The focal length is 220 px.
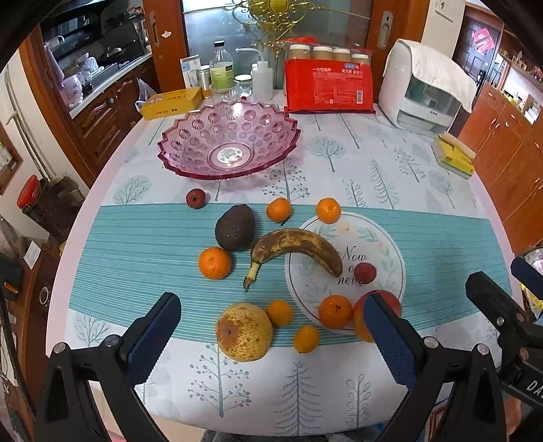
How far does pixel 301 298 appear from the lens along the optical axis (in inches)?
11.32

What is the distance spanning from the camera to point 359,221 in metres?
0.363

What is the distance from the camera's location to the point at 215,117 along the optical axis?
46.6cm

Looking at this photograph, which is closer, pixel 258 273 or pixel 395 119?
pixel 258 273

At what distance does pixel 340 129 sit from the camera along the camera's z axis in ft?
1.719

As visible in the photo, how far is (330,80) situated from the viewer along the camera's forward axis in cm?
49.1

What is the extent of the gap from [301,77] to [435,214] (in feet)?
1.526

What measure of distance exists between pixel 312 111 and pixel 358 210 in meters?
0.351

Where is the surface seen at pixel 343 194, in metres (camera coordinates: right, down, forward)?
(0.136, -0.051, 0.396)

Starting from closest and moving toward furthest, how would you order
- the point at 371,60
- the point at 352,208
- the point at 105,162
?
the point at 352,208, the point at 371,60, the point at 105,162

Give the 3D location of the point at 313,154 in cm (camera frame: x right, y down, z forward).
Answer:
(9.3, -14.7, 45.7)

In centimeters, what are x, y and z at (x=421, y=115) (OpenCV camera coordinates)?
(45.0, -32.7, 48.5)

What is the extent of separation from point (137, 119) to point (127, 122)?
0.415ft

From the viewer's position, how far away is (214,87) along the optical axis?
0.574 meters

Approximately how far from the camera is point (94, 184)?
41.2cm

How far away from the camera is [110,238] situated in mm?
330

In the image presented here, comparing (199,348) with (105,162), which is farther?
(105,162)

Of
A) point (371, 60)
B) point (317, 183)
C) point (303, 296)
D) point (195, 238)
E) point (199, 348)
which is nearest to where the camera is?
point (199, 348)

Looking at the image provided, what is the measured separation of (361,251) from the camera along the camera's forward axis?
1.082 ft

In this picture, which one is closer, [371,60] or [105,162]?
[371,60]

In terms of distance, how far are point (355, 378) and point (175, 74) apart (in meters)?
0.954

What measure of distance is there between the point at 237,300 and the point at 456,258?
0.428 meters

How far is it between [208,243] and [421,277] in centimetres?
36.6
